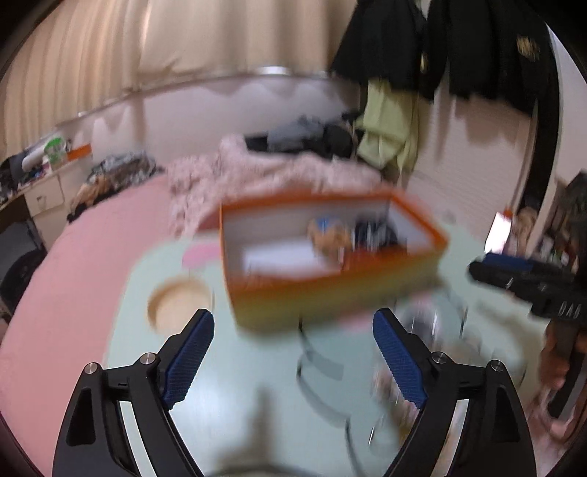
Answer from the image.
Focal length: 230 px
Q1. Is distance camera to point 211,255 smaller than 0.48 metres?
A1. Yes.

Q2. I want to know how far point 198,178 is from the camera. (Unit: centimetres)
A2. About 89.7 centimetres.

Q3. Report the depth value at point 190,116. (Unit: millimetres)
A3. About 1072 millimetres.

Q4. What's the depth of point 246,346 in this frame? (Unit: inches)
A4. About 7.2 inches.

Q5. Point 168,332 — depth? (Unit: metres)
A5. About 0.186 metres.

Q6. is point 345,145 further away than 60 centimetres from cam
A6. Yes.

